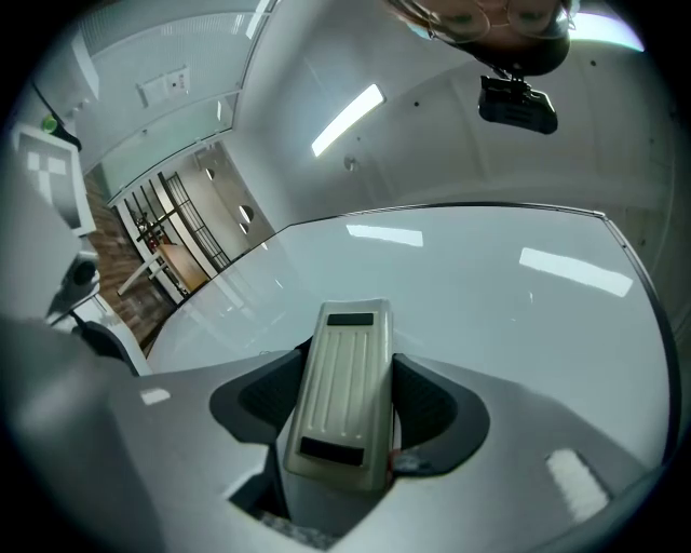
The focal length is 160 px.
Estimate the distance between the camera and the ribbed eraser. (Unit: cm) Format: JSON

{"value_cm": 7.7}

